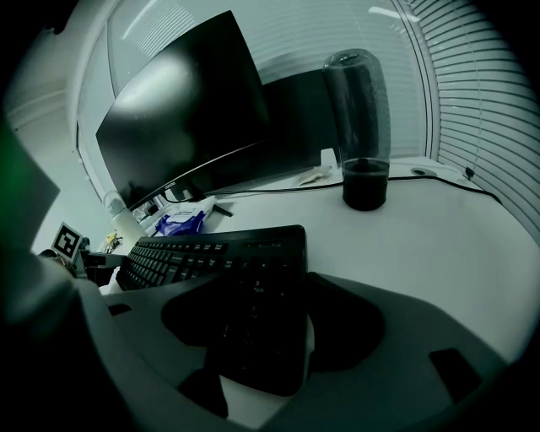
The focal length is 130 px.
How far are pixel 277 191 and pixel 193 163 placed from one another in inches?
8.38

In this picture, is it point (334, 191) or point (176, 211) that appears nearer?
point (334, 191)

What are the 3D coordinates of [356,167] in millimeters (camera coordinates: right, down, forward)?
(111, -58, 143)

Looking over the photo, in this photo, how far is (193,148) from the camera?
0.819 feet

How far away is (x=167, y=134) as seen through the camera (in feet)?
0.750

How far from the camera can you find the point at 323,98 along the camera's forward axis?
0.226 m

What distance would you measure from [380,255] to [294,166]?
0.303m

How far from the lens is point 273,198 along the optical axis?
0.277m

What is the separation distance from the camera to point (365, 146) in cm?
12.3

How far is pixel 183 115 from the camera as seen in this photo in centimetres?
20.9

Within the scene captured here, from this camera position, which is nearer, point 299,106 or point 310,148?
point 299,106

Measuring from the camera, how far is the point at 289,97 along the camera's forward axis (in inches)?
9.53

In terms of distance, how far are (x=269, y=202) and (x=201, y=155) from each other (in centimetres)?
19.3

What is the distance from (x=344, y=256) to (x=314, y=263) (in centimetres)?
3.4

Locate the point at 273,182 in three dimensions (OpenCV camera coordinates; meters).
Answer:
(0.008, -0.083, 0.351)

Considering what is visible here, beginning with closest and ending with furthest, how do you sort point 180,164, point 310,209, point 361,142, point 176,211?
point 361,142 < point 310,209 < point 180,164 < point 176,211

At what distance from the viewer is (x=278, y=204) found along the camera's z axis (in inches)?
9.91

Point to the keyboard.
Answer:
[254, 279]
